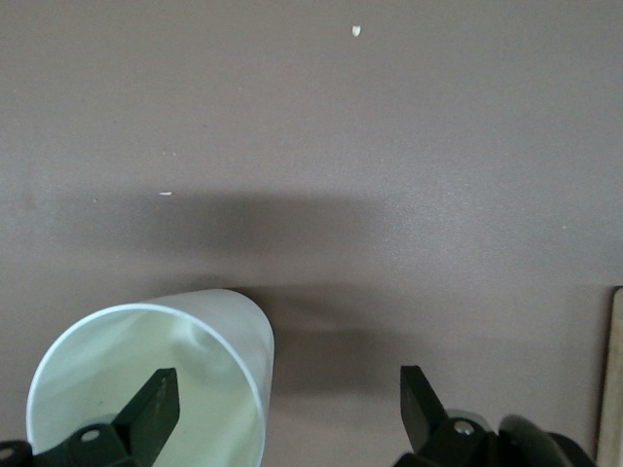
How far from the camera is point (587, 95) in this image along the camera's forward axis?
182 mm

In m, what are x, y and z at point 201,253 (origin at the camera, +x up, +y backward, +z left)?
(-0.010, -0.196, 0.059)

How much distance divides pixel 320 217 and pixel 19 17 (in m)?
0.19

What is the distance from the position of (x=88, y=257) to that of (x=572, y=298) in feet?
0.82

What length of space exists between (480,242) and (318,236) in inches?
3.18

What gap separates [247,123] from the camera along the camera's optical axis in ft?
0.63

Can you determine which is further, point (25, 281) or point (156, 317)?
point (25, 281)

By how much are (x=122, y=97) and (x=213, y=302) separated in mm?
124

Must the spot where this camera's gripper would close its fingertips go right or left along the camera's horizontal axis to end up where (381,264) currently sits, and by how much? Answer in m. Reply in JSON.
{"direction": "right", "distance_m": 0.045}

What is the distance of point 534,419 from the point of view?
0.19 meters

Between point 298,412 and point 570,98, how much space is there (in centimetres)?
20.8

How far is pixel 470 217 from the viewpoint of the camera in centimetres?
18.7

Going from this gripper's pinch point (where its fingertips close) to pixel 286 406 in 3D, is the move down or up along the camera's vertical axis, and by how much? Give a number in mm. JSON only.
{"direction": "down", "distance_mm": 30}

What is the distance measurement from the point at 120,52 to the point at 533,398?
0.28 m

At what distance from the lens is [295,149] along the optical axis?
19.1 cm

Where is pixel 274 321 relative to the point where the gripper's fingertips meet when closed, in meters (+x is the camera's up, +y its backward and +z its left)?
(0.015, -0.031, 0.010)

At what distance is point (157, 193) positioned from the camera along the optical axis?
0.20 m

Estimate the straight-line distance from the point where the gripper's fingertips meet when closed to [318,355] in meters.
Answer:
0.03

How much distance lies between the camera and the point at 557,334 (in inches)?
7.32

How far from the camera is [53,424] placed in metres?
0.12

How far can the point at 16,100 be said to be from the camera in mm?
199

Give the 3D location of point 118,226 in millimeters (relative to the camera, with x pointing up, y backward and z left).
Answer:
(5, -198, 103)

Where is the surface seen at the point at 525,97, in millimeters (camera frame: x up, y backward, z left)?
(68, -183, -104)

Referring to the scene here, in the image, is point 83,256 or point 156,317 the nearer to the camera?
point 156,317
